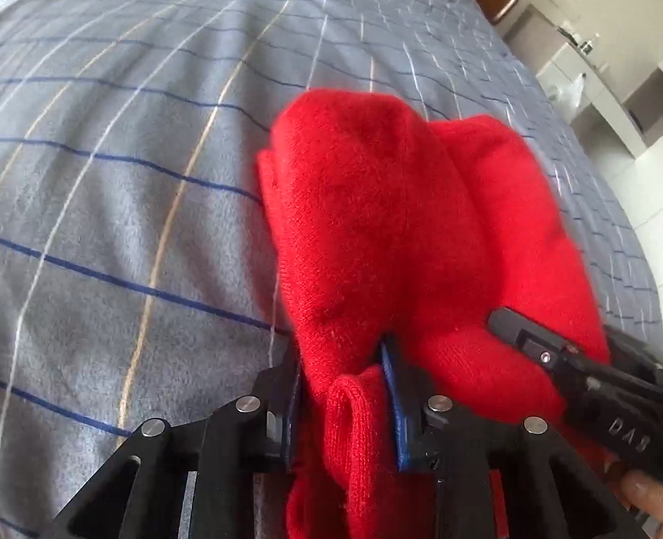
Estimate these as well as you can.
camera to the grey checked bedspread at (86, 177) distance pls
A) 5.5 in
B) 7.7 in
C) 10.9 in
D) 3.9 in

D)

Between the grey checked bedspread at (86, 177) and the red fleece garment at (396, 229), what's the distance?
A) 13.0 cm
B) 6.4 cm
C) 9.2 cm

A)

